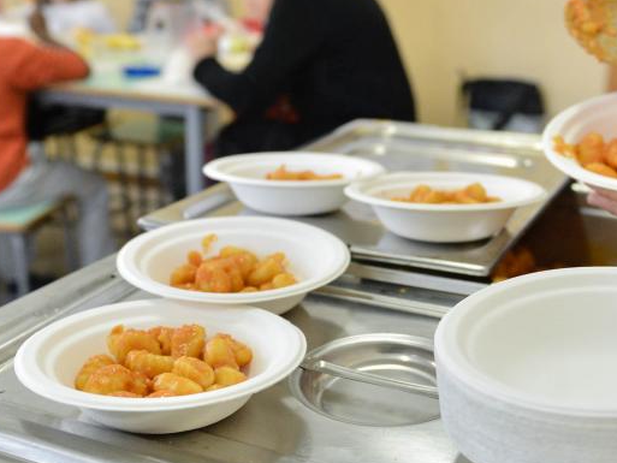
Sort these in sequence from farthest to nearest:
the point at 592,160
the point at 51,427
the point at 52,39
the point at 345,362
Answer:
the point at 52,39
the point at 592,160
the point at 345,362
the point at 51,427

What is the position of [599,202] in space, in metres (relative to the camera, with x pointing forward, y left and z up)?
(1.14, -0.37, 0.04)

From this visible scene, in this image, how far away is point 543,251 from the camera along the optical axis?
163 cm

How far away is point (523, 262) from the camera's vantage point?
1418mm

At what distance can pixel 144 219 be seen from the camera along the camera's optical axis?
139 centimetres

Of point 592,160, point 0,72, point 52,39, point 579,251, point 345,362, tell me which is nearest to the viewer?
point 345,362

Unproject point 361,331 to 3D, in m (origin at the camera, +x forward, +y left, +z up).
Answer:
(1.10, -0.06, -0.12)

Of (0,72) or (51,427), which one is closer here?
(51,427)

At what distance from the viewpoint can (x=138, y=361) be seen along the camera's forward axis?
0.92m

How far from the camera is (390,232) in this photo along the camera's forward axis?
1354mm

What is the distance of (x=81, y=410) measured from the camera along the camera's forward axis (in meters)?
0.93

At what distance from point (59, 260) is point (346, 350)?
10.1 feet

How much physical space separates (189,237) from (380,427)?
1.49ft

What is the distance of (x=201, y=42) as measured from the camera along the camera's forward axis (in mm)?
2952

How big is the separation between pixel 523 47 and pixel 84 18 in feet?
6.79

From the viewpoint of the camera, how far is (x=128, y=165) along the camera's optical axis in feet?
17.2

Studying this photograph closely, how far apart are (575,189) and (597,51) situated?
9.4 inches

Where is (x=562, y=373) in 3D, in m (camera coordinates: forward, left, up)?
(0.90, -0.25, -0.14)

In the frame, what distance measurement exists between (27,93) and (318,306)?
2.15m

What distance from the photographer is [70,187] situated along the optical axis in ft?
10.1

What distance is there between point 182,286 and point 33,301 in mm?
193

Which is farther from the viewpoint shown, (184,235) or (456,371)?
(184,235)
